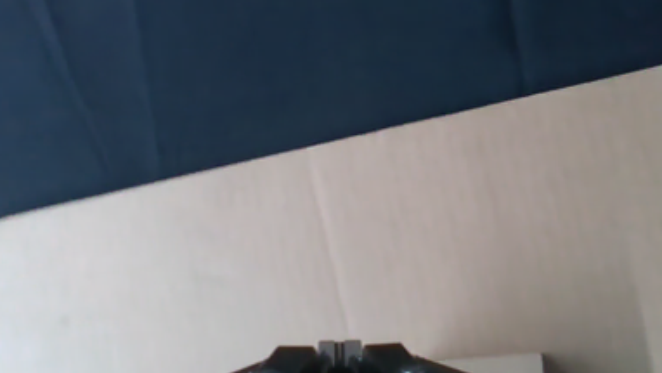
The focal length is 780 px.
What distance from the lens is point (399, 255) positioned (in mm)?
428

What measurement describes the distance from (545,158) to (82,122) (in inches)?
10.41

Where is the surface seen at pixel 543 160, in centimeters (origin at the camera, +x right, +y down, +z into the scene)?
(10.9, -1.3, 40.1)

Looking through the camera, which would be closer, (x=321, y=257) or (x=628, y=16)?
(x=628, y=16)

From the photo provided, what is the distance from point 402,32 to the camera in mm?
409

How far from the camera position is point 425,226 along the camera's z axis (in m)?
0.422

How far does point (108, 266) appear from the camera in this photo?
1.551 feet

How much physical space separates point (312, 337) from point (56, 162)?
0.603ft

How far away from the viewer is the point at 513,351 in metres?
0.421

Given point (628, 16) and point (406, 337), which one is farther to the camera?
point (406, 337)

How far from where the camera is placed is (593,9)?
384 millimetres

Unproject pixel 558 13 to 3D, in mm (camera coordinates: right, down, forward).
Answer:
(115, -88, 389)

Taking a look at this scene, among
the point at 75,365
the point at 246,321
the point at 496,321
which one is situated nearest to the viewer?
the point at 496,321

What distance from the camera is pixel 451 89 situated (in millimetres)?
408

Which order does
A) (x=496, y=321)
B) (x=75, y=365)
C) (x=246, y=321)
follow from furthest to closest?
(x=75, y=365) > (x=246, y=321) > (x=496, y=321)

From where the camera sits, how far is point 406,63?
16.20 inches

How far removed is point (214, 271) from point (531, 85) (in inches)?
8.13

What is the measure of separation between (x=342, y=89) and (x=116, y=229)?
0.524ft

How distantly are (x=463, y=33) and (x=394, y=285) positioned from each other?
141 millimetres

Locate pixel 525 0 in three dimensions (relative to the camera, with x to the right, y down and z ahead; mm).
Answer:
(99, -94, 391)

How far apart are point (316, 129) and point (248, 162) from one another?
0.043 metres

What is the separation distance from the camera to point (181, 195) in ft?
1.489
